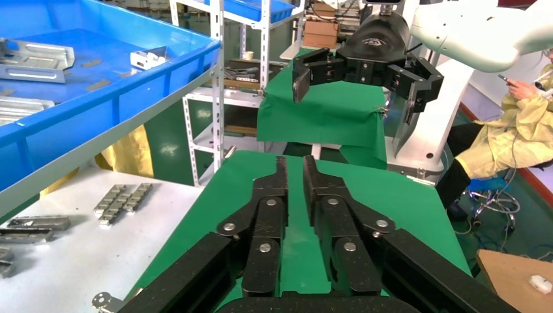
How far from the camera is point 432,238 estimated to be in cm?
52.8

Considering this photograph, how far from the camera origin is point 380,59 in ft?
1.025

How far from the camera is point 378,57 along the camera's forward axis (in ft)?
1.032
